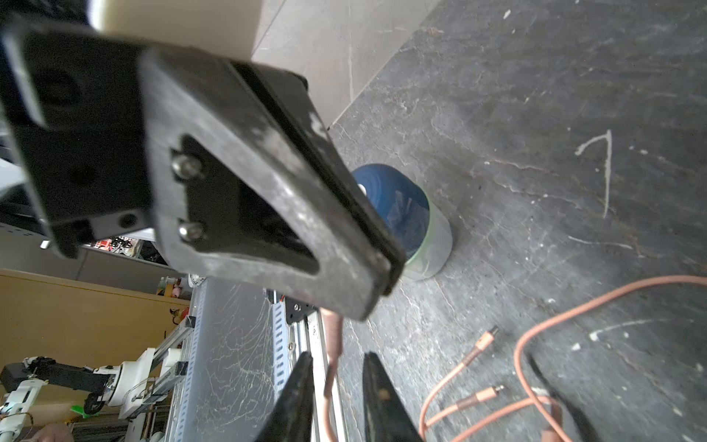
Question: Please identify which of the point at [449, 200] and the point at [392, 391] is nearest the camera.
Answer: the point at [392, 391]

Question: The point at [87, 107] closer than 2.8 centimeters to the lens? Reply YES or NO.
Answer: NO

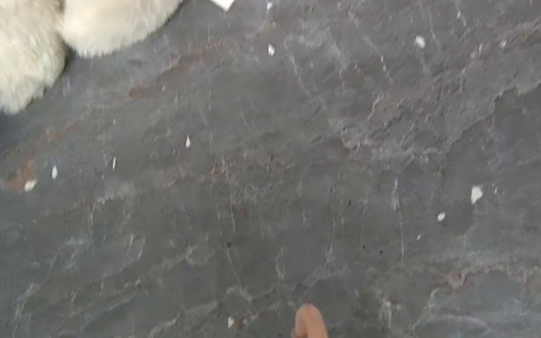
Question: Please identify which of the point at [158, 232] and the point at [507, 291] is nearest the camera.
Answer: the point at [507, 291]

Question: The point at [241, 150] closer than 15 centimeters to the lens? Reply YES or NO.
Answer: NO

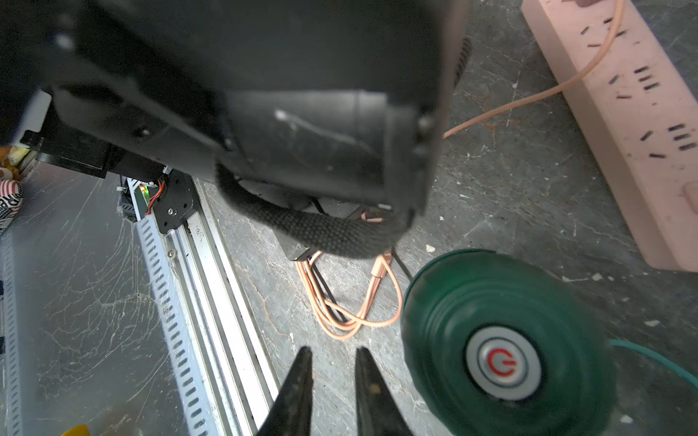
Question: Please identify which of the point at [288, 367] and the point at [88, 210] is nearest the camera.
Answer: the point at [288, 367]

Question: The point at [186, 196] closer than 17 centimeters to the lens? Reply YES or NO.
Answer: NO

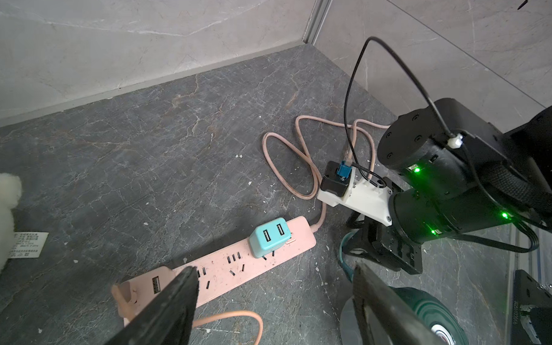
Question: Please identify which of the point at [74, 82] and the point at [401, 100] is nearest the camera.
Answer: the point at [74, 82]

Question: The point at [107, 166] closer than 50 centimeters to the lens? Reply YES or NO.
Answer: YES

